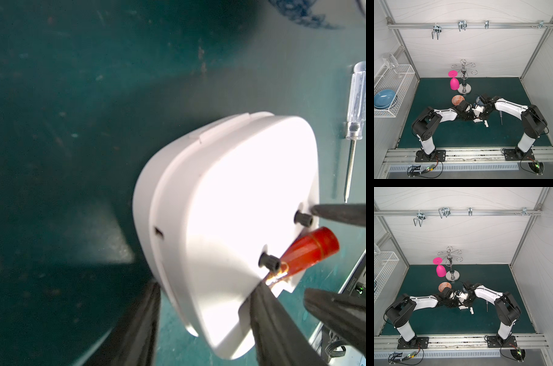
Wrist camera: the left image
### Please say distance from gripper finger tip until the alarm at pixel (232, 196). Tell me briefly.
It measures 51 mm.

